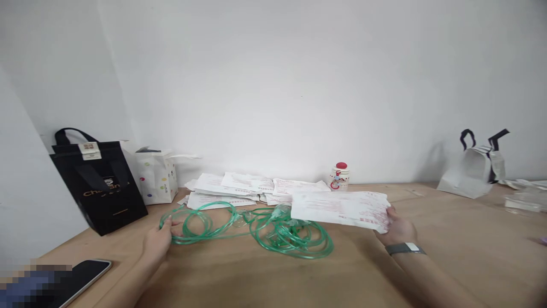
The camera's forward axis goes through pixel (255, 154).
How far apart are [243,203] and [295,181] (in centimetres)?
28.6

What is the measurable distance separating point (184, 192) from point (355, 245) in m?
0.644

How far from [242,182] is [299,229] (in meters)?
0.270

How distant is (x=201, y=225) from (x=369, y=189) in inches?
29.65

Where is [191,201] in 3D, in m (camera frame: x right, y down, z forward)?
(-0.232, 0.225, 0.486)

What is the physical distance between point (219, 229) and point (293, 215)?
216mm

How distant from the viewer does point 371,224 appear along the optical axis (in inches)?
11.20

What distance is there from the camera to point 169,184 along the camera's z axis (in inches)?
20.19

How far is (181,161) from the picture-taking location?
2.141 feet

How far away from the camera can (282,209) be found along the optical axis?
380 mm

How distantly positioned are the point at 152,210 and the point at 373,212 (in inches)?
26.28

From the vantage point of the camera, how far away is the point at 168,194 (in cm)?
51.1

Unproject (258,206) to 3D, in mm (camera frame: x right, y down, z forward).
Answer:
(9, 251, 497)

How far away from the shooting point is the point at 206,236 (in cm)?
35.4

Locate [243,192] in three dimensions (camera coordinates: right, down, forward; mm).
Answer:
(-44, 183, 491)

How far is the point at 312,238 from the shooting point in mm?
352

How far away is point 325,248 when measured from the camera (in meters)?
0.325

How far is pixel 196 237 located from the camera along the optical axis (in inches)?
13.89
